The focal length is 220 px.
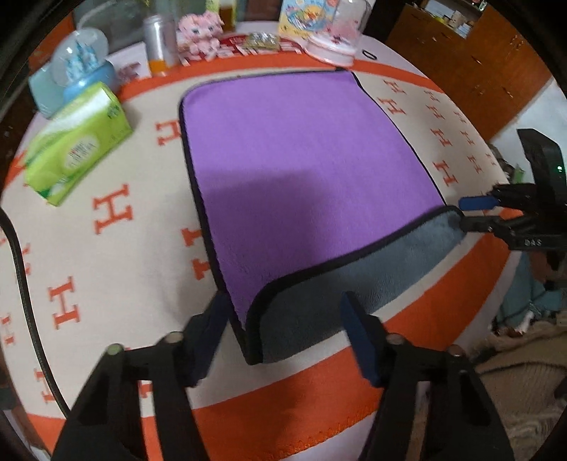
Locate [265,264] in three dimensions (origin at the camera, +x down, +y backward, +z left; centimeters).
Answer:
(1.9, -16.7, 1.3)

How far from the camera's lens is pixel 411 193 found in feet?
0.73

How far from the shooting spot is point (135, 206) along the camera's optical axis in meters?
0.17

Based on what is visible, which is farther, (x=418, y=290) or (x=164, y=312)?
(x=418, y=290)

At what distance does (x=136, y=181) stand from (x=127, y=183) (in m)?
0.01

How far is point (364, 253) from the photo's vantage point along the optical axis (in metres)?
0.18

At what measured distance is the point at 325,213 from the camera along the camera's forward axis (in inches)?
7.51

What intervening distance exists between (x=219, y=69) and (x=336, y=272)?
335 mm

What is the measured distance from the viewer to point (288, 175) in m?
0.20

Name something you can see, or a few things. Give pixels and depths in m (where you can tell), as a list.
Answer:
- purple towel (301, 159): 0.206 m
- pink toy (200, 30)
- can (159, 38)
- green tissue pack (78, 141)
- grey underside (337, 292)

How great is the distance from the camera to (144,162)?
7.15 inches

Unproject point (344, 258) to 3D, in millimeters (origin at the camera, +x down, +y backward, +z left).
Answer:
(15, -173, -51)

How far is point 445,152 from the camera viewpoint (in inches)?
11.28

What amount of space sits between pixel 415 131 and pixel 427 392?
1.229ft

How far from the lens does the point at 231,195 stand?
0.593 feet

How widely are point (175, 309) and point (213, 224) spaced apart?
0.07 m

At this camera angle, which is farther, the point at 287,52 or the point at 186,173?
the point at 287,52

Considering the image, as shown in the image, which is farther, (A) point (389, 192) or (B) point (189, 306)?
(A) point (389, 192)
